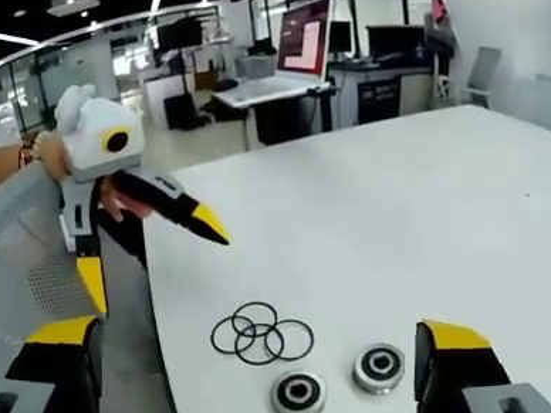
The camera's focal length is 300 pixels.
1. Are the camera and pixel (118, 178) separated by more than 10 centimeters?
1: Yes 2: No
1: Yes
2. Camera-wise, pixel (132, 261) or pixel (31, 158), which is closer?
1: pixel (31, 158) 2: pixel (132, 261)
1: pixel (31, 158)
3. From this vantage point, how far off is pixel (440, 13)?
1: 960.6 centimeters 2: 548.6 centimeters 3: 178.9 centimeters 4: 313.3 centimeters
3: 178.9 centimeters
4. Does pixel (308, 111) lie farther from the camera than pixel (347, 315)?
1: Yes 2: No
1: Yes
